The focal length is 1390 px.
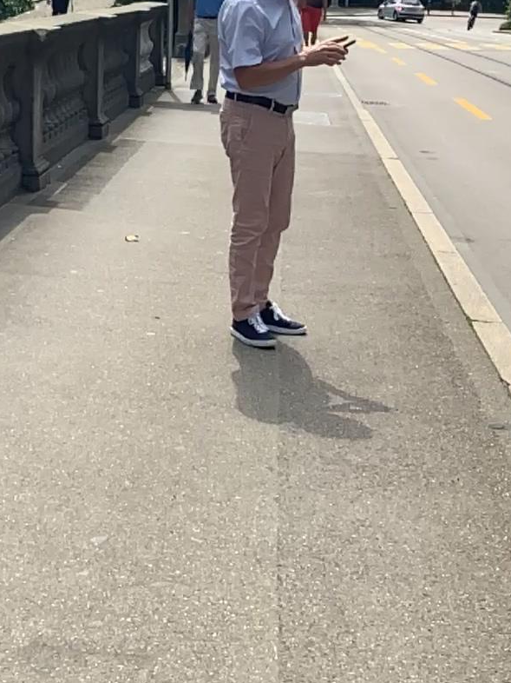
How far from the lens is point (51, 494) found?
3.85 metres

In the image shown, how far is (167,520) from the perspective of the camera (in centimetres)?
375

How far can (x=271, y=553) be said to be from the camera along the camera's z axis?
11.8ft

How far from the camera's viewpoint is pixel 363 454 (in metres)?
4.37

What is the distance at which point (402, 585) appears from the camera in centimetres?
348
